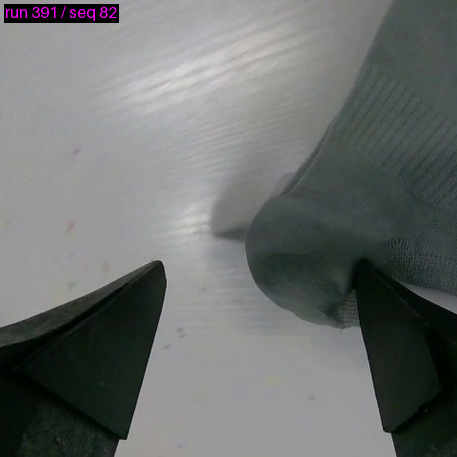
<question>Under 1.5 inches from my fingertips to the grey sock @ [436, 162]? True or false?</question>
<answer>False</answer>
